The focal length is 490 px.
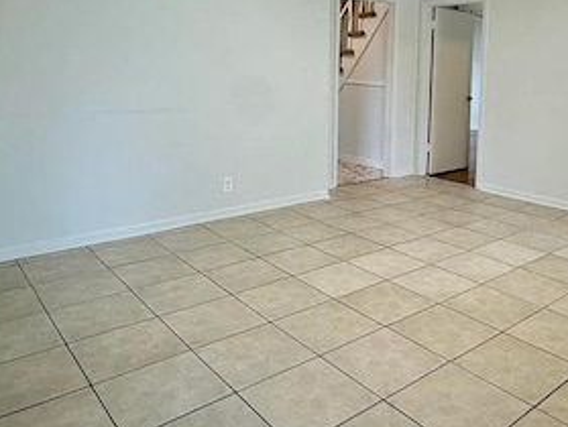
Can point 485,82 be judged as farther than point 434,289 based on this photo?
Yes

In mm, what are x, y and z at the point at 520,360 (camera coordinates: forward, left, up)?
(2216, -1072, -639)

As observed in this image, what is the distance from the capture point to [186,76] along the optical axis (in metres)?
3.91

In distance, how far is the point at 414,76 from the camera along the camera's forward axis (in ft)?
17.9

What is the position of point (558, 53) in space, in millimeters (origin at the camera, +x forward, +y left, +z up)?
(4004, -2582, 1481)

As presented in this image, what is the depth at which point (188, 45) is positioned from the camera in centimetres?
384

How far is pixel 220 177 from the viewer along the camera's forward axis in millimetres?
4310

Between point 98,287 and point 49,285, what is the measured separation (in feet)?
0.93

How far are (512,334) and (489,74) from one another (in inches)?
125

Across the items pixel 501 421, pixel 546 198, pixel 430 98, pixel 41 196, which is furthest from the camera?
pixel 430 98

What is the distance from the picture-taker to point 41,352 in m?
2.58

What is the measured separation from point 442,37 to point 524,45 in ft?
4.31

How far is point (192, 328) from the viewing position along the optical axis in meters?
2.70

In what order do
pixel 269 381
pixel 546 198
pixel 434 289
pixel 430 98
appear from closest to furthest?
1. pixel 269 381
2. pixel 434 289
3. pixel 546 198
4. pixel 430 98

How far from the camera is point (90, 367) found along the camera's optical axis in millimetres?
2448

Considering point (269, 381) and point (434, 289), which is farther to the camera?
point (434, 289)

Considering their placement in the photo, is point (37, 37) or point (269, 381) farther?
point (37, 37)

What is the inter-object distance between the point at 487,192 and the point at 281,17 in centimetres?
279

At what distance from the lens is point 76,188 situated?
3.74 metres

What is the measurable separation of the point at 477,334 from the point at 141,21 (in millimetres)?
3063

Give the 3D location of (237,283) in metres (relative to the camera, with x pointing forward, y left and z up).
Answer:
(3.17, 0.24, -0.37)

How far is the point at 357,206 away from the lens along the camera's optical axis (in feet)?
15.4

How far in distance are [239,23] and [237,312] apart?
95.2 inches
